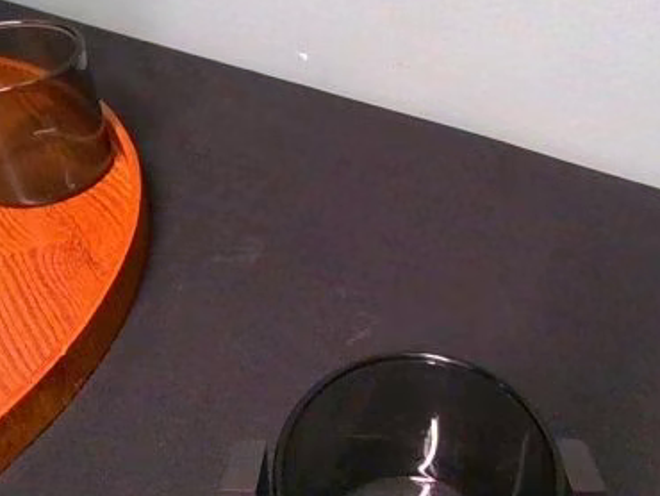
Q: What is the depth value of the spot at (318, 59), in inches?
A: 16 in
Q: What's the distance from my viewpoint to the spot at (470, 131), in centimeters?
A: 37 cm
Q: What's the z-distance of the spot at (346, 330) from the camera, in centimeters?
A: 27 cm
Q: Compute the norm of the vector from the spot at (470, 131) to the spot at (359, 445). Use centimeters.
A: 22 cm
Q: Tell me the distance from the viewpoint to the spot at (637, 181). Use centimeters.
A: 34 cm
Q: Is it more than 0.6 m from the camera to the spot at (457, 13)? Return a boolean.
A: False
